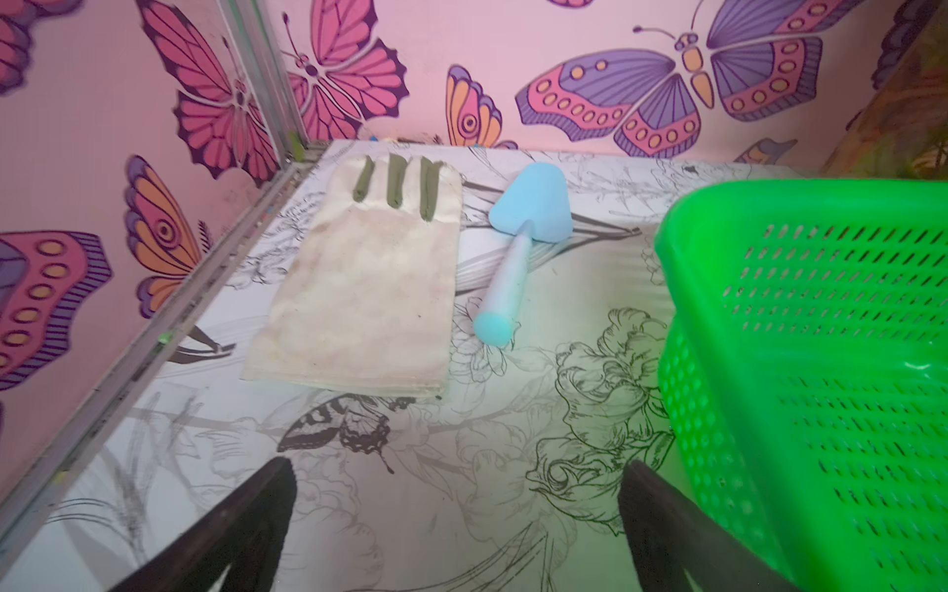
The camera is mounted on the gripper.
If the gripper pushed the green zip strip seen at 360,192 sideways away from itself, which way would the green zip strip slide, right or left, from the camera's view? left
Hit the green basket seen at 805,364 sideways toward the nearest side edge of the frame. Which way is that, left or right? right
